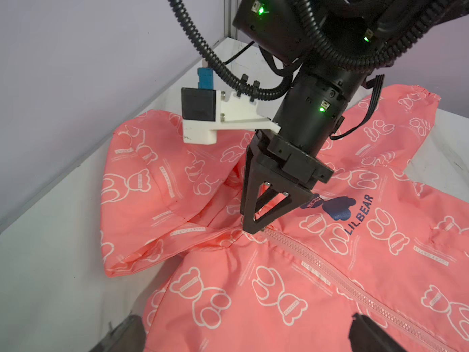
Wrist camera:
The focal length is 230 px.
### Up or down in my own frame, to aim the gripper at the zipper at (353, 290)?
You'd move down.

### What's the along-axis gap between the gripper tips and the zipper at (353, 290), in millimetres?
138 millimetres ahead.

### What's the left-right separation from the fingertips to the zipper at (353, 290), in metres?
0.123 metres right, more or less.

